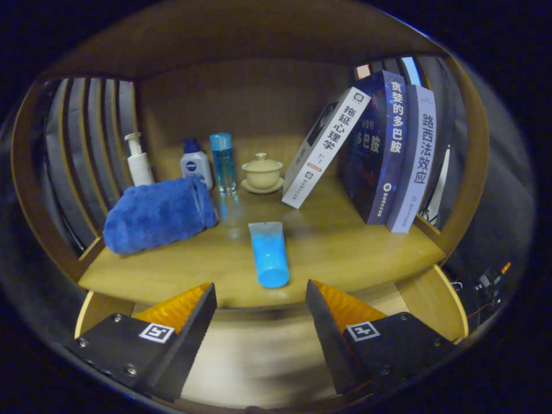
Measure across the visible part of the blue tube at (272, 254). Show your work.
Real size ≈ 3.2 cm
Edges: (254, 257), (286, 252)
Size in the image = √((286 - 254)² + (257 - 252)²) = 32 px
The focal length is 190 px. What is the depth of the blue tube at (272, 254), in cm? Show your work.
Depth = focal length × real size / size in the image = 190 × 3.2 / 32 = 19.0 cm
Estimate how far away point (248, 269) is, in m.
0.204
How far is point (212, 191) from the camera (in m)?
0.410
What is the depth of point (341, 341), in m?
0.063
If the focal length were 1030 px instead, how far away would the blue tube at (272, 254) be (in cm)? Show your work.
Depth = focal length × real size / size in the image = 1030 × 3.2 / 32 = 103.0 cm
